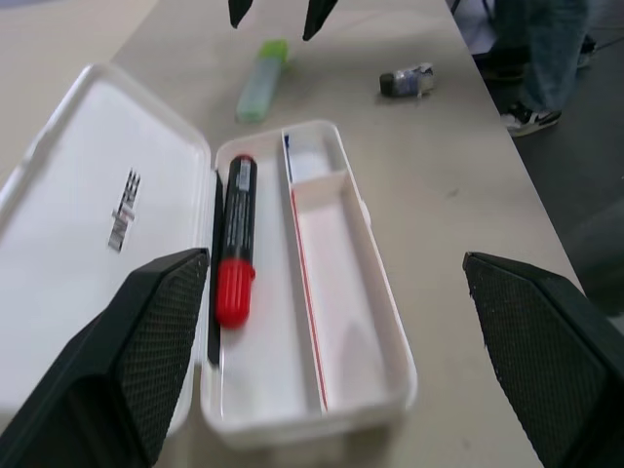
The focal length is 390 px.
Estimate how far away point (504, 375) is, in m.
0.083
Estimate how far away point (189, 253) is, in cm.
9.8
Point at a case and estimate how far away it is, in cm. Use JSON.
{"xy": [317, 365], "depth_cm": 16.2}
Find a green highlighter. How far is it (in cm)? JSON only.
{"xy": [254, 102], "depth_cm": 32.5}
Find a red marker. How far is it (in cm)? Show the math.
Position in the image: (237, 273)
Edges: (223, 240), (253, 243)
Size in the image = √((253 − 223)² + (243 − 240)²) = 30 px
True size ≈ 1.6 cm
Distance from the camera = focal length × true size / size in the image = 390 × 1.6 / 30 = 20.8 cm
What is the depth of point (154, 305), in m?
0.070
